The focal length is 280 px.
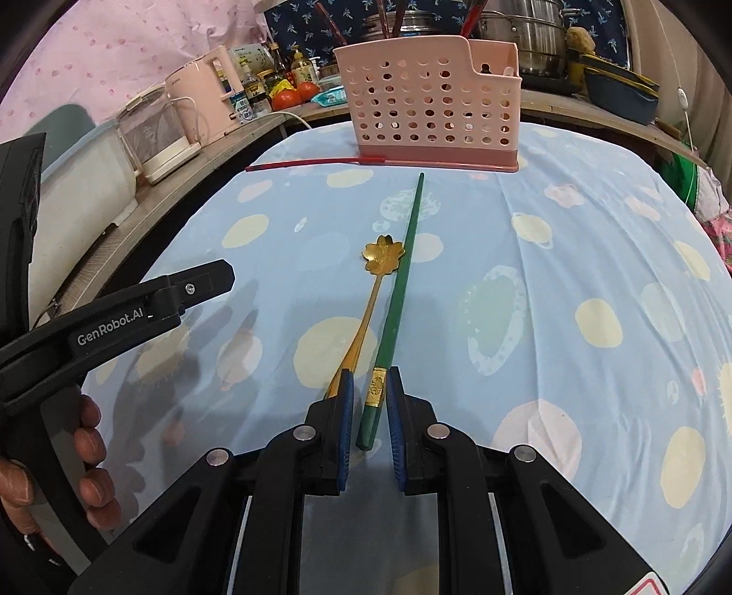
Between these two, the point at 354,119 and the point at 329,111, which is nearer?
the point at 354,119

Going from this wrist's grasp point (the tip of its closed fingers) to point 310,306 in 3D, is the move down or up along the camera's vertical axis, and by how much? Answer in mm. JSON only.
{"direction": "up", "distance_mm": 37}

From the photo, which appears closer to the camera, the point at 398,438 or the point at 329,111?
the point at 398,438

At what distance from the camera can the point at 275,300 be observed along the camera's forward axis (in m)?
0.185

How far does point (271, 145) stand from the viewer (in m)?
0.541

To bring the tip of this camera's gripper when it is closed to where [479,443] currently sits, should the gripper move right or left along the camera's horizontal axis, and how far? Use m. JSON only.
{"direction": "right", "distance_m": 0.047}

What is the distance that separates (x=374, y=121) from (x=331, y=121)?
38.3 centimetres

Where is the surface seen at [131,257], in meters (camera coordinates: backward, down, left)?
(-0.275, -0.066, 0.313)

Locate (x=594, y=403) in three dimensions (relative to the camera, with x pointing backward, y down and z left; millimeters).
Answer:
(-99, 47, -110)

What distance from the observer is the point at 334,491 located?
0.213 feet

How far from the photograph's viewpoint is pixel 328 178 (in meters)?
0.283

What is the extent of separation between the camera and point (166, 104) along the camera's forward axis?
405 millimetres

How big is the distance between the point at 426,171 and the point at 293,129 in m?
0.521

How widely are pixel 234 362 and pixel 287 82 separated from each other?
3.331ft

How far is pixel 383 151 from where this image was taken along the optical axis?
0.282m

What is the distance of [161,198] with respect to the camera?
315mm

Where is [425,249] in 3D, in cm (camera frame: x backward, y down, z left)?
(-18.6, -3.9, -3.9)

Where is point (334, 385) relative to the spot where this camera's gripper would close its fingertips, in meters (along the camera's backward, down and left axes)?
(-0.009, 0.003, 0.018)

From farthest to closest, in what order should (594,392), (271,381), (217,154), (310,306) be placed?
(217,154) → (310,306) → (271,381) → (594,392)

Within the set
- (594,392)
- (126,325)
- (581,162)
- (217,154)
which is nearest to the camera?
(126,325)

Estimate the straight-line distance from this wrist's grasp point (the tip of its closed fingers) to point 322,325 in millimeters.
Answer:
52

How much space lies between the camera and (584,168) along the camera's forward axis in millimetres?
232

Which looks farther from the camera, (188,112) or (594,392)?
(188,112)

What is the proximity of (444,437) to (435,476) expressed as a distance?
12 millimetres

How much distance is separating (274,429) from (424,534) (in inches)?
3.46

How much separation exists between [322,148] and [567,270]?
35.1 centimetres

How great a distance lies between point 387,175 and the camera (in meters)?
0.264
